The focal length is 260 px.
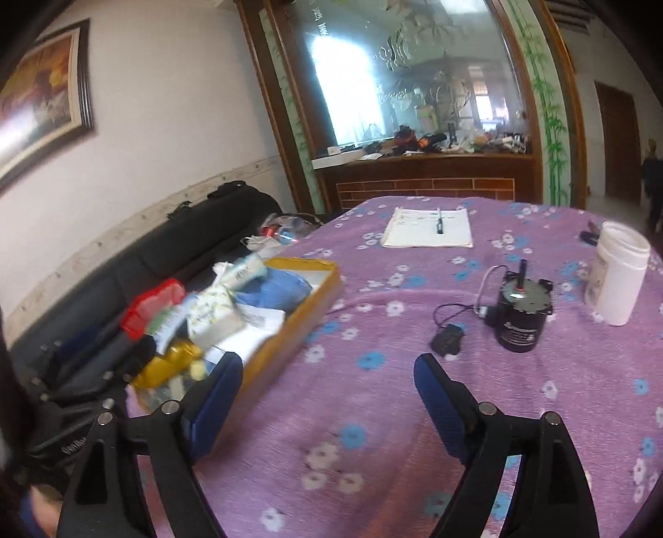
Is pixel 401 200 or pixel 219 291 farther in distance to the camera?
pixel 401 200

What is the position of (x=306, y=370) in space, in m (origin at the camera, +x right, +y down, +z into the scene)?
(-0.022, 0.091, 0.263)

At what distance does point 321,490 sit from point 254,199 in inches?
59.12

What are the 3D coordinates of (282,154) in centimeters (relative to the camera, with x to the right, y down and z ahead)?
(-30.0, -87.7, 152.0)

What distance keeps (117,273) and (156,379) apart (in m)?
1.022

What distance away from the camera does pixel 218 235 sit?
4.056 ft

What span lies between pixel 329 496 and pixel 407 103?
1512 millimetres

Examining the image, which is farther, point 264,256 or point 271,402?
point 264,256

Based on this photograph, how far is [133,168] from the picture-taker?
976 millimetres

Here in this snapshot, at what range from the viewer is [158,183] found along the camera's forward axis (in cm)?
112.4

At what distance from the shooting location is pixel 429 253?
0.406 meters

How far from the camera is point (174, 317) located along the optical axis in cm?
24.2

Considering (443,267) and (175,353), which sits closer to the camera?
(175,353)

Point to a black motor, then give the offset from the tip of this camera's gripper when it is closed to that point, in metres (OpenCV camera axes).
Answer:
(522, 315), offset (0.175, -0.010, 0.050)

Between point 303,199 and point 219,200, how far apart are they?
628mm

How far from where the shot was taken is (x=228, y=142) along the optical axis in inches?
55.96

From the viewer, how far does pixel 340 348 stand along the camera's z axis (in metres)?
0.278

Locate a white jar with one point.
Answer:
[618, 277]

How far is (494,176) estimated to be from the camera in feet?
2.866
